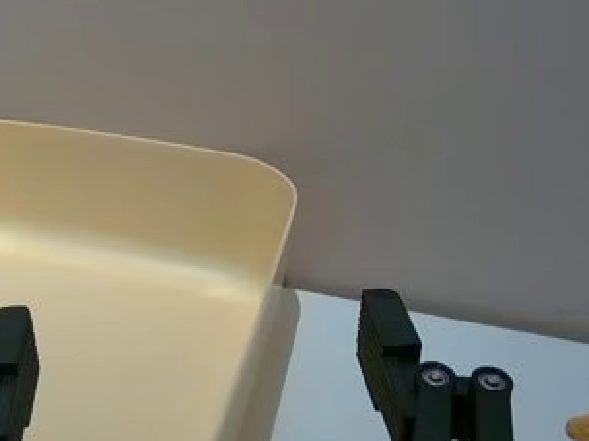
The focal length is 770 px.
1. Is the gap between the camera and the surface at [523, 57] smaller than 800 millimeters? Answer in JSON.
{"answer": true}
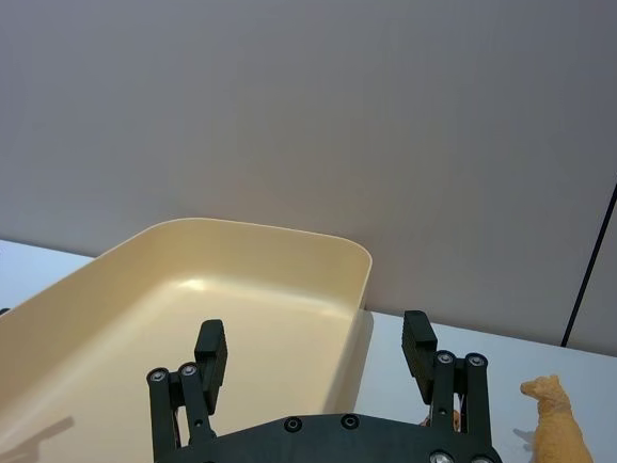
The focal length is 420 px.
2. Is the gap between the camera and the tan toy animal near [560, 447] smaller than 100 millimeters? Answer in JSON.
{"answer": false}
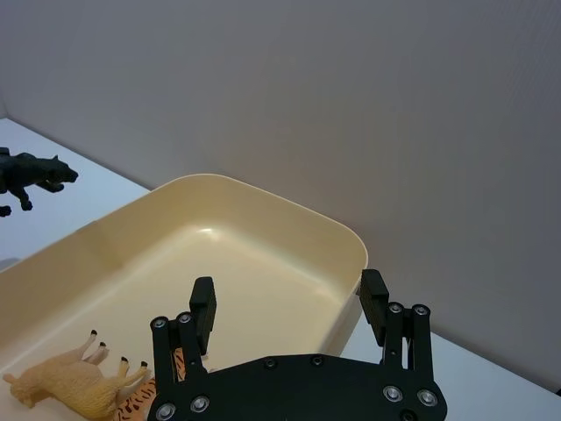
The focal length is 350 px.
3. Is the gap between the camera and the box near [263, 206] smaller than 700 millimeters? Answer in JSON.
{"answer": true}
